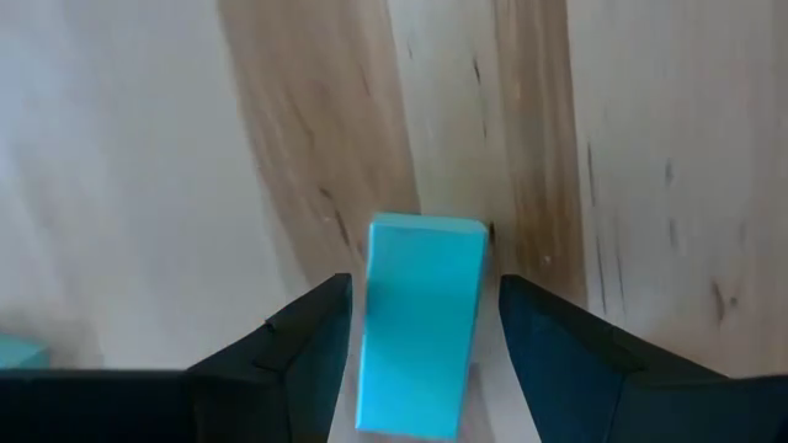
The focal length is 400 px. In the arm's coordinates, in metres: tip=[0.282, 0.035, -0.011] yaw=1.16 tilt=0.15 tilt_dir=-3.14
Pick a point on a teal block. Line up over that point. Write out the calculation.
Teal block: pixel (419, 325)
Where the gripper would land: (433, 294)
Offset right in the picture ~ -0.004 m
Offset up in the picture ~ -0.004 m
Picture right, in the arm's axes = (cos(yaw), sin(yaw)) = (cos(1.16), sin(1.16)) = (0.399, 0.917)
Picture up, in the arm's axes = (-sin(yaw), cos(yaw)) = (-0.917, 0.399)
Move = offset right * picture right + offset up * picture up = -0.004 * (0.399, 0.917) + (-0.004) * (-0.917, 0.399) = (0.002, -0.005) m
Target = tip + move = (0.282, 0.035) + (0.002, -0.005) = (0.284, 0.030) m
Distance to move = sqrt(0.002**2 + (-0.005)**2) = 0.005 m
Already lined up (within 0.02 m)? 0.005 < 0.02, so yes
